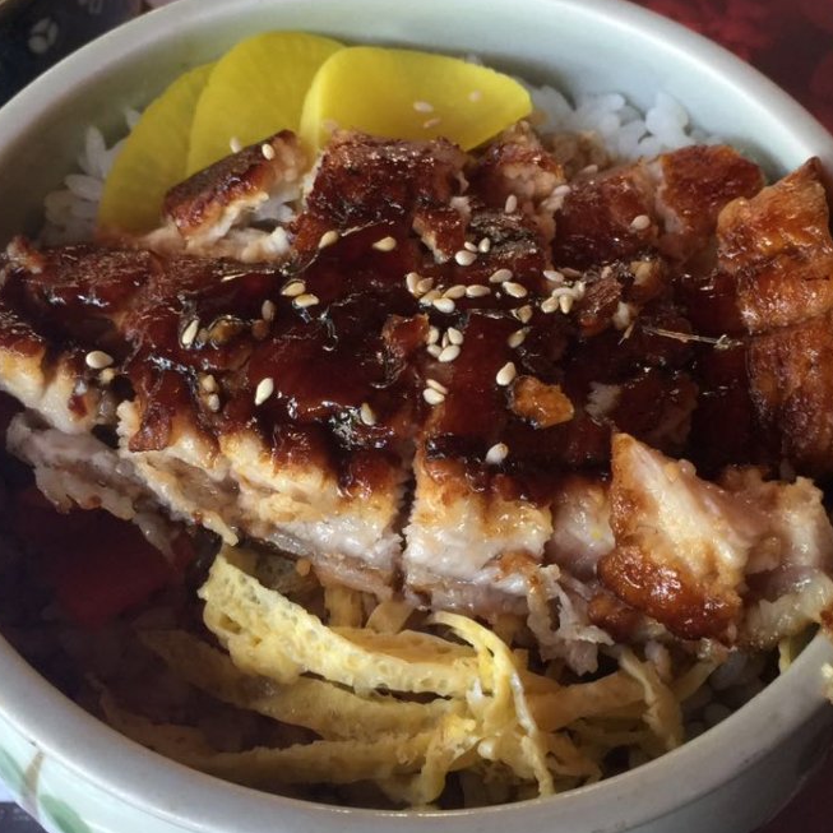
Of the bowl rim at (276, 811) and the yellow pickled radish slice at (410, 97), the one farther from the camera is the yellow pickled radish slice.
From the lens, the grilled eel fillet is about 245mm away.
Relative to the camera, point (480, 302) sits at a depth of 252mm.
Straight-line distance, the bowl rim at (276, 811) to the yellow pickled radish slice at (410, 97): 132mm.
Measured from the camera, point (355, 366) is 248mm away.
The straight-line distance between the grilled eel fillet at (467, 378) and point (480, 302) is 14mm.
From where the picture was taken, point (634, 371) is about 252mm away.
